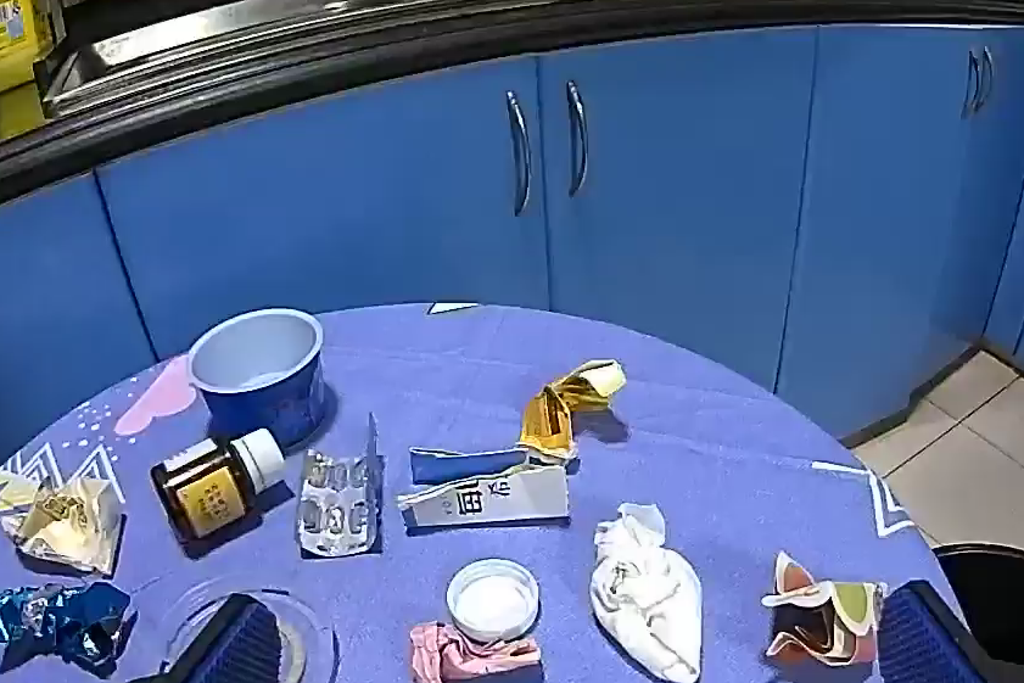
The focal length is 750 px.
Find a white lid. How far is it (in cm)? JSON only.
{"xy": [493, 595], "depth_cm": 33.2}
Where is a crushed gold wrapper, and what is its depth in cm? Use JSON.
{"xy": [74, 524], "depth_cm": 34.7}
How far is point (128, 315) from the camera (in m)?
0.518
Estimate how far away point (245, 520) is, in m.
0.374
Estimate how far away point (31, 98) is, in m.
0.549
